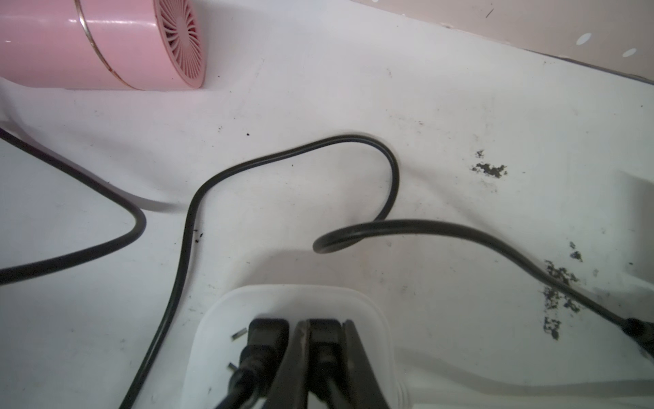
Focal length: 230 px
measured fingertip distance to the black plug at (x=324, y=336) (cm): 1.0
